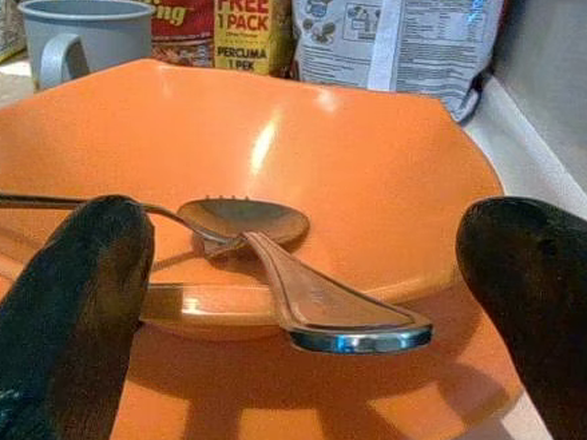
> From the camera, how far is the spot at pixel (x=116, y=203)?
About 9.1 cm.
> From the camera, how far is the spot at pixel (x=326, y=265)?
About 21.3 cm.
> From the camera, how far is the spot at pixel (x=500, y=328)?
About 9.7 cm.
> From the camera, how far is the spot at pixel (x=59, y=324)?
About 6.3 cm.
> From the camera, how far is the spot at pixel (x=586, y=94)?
About 24.9 cm.
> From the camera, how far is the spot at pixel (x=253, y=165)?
About 25.4 cm.
